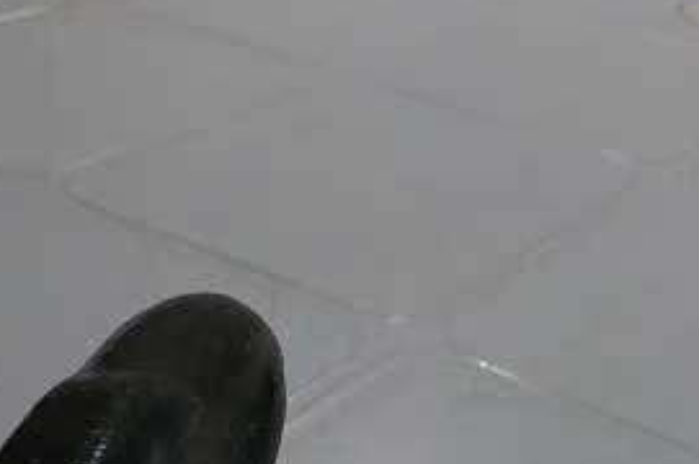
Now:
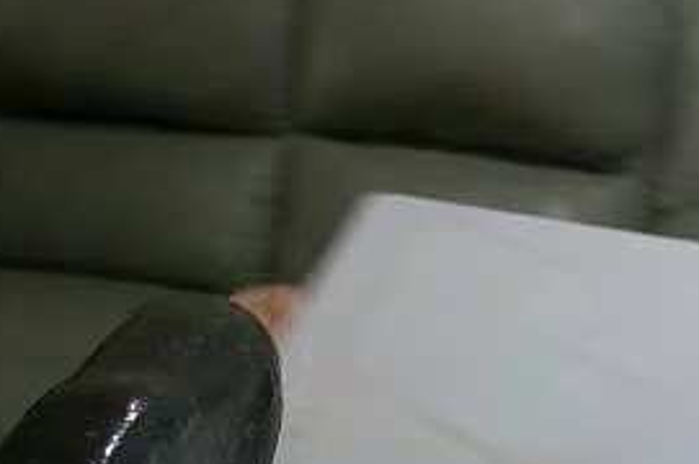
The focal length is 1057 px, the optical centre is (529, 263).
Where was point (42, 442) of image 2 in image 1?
on the gripper
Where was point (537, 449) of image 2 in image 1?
out of view
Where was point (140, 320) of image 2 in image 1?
on the gripper
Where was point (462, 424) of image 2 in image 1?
out of view
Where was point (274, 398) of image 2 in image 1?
on the gripper
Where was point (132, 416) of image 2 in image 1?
on the gripper
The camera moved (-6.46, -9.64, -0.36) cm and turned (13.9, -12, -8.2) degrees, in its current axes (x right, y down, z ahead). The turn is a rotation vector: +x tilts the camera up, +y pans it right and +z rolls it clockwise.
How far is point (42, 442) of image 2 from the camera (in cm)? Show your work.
In image 1: it moves with the camera, so can't triangulate
Depth by eye ≈ 7.1 cm
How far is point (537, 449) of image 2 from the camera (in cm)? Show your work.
In image 1: out of view, so can't triangulate
Depth by eye ≈ 44.1 cm
